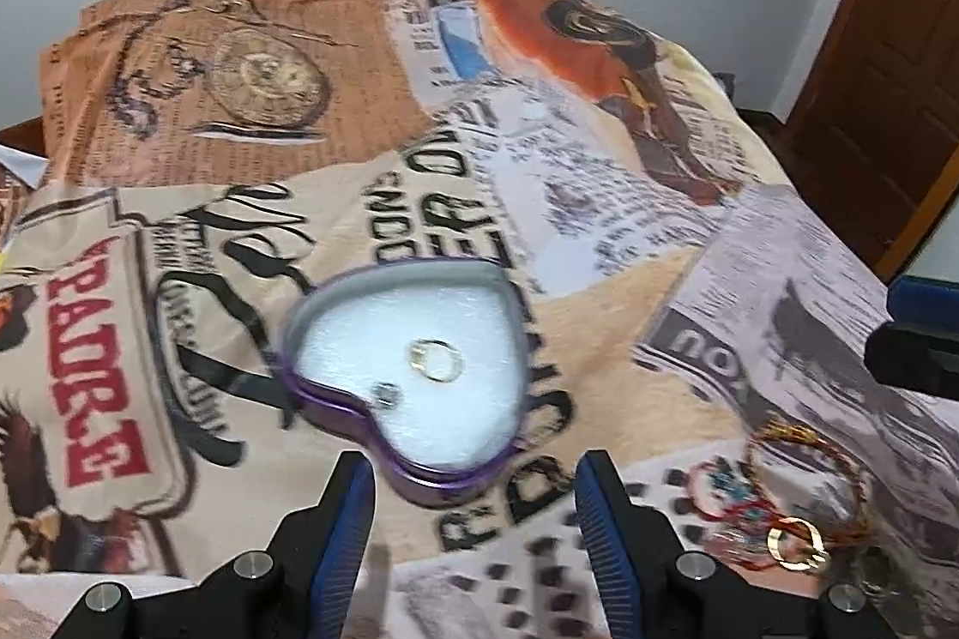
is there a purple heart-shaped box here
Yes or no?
yes
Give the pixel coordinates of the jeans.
jeans not found
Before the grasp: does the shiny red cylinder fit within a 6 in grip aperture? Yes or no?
not found
